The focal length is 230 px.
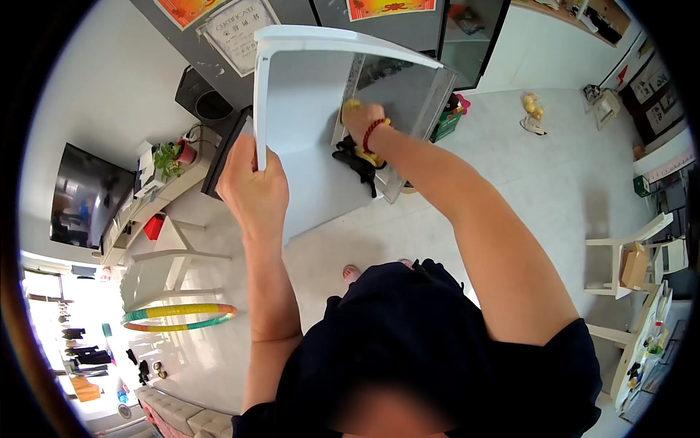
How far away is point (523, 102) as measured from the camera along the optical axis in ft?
4.465

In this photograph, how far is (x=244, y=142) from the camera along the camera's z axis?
186mm

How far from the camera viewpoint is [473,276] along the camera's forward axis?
0.204 meters

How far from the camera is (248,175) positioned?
0.642 feet

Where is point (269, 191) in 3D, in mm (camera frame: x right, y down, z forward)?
(-91, -28, 213)

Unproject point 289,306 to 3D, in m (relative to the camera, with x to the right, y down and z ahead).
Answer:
(-0.104, 0.129, 0.305)

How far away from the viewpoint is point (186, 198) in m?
1.511

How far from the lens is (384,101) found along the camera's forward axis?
74.1 centimetres

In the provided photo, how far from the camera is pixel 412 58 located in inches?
8.81

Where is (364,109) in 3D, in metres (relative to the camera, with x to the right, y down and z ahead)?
(0.008, -0.213, 0.398)

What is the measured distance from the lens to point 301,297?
57.67 inches

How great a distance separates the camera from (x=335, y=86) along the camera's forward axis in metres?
0.419

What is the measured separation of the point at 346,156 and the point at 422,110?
0.685 ft
